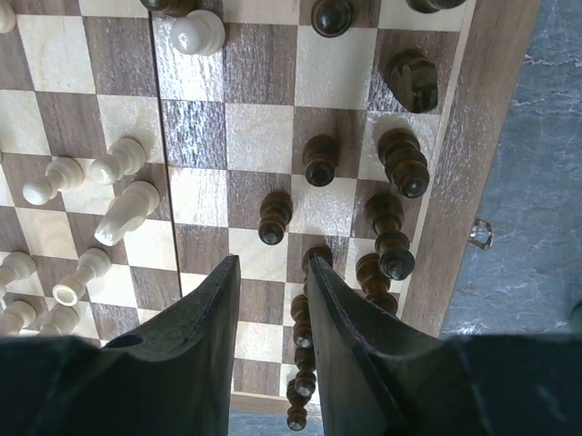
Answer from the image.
(1) Would the checkered wooden board at (64, 85) be cut away before the middle if you cropped the photo bit by bit from its right side?
1: no
2: yes
Solution: 1
(2) Suppose a robot must pull the checkered wooden board at (64, 85), not push it, so it lines up with the image centre. Which side of the checkered wooden board at (64, 85) should the gripper hold, right or left?
1: left
2: right
Solution: 2
